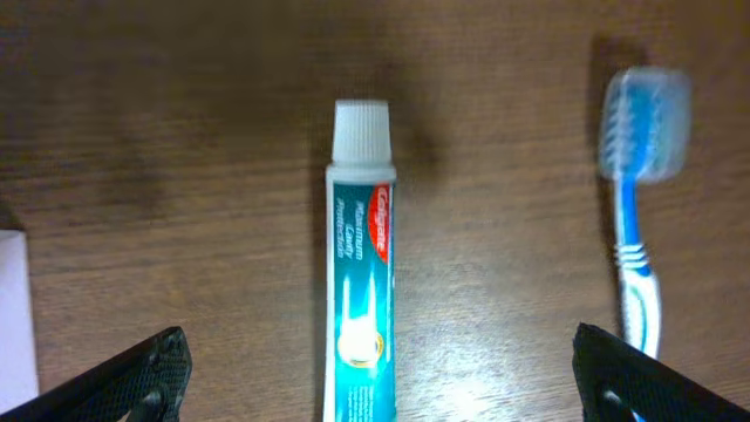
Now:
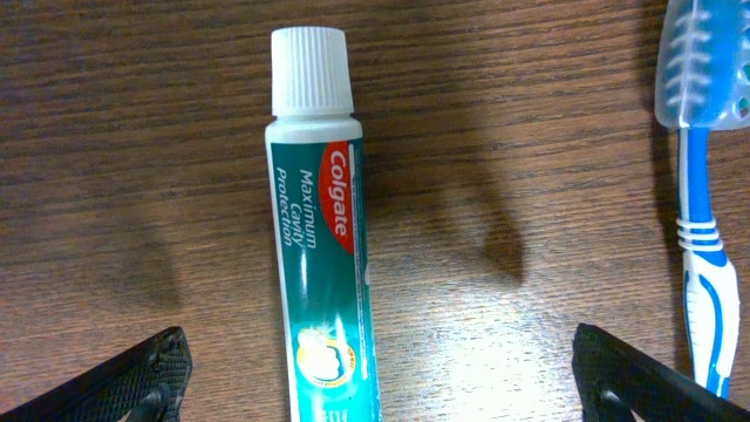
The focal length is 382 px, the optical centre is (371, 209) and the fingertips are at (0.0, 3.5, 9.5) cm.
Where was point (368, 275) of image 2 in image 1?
[393, 282]
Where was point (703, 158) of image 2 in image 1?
[632, 199]
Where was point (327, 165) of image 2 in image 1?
[375, 199]
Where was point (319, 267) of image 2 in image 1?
[362, 274]
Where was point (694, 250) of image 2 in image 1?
[626, 266]
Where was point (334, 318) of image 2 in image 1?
[370, 313]
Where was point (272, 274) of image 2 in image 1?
[314, 280]
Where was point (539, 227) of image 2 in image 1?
[517, 247]
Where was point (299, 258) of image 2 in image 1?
[347, 267]
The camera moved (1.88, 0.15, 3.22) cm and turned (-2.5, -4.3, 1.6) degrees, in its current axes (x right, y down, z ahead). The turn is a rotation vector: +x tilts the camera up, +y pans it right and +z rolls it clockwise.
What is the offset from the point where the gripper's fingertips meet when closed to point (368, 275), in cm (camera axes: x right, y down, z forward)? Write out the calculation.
Match in image 1: (393, 282)
Lens distortion: small
Without the rotation = (393, 282) rotated by (2.5, 4.3, -1.6) degrees = (423, 264)
Disparity in x = 423 - 368 = 55 px
Pixels from centre = 423 - 371 = 52 px
Depth = (focal length * move right - pixels from centre * move ahead) / disparity = (382 * 1.88 - 52 * 3.22) / 55 = (718.16 - 167.44) / 55 = 550.72 / 55 = 10.0 cm
Right of the camera = (x - centre x) * depth / focal length = (368 - 371) * 10.0 / 382 = -0.1 cm
Down from the camera = (y - centre y) * depth / focal length = (275 - 209) * 10.0 / 382 = 1.7 cm
Offset = (right, down, depth) - fingertips = (-0.1, 1.7, 10.0) - (0.0, 3.5, 9.5) = (-0.1, -1.8, 0.5) cm
Is that point where the fingertips would close? maybe
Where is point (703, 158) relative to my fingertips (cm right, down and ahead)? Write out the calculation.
Match in image 1: (632, 199)
Lens distortion: small
Without the rotation = (632, 199) rotated by (2.5, 4.3, -1.6) degrees = (677, 173)
Disparity in x = 677 - 703 = -26 px
Pixels from centre = 677 - 371 = 306 px
Depth = (focal length * move right - pixels from centre * move ahead) / disparity = (382 * 1.88 - 306 * 3.22) / (-26) = (718.16 - 985.32) / (-26) = -267.16 / (-26) = 10.3 cm
Right of the camera ~ 9.1 cm
Down from the camera ~ -1.4 cm
Offset = (right, down, depth) - fingertips = (9.1, -1.4, 10.3) - (0.0, 3.5, 9.5) = (9.1, -4.9, 0.8) cm
Is that point where the fingertips would close? no
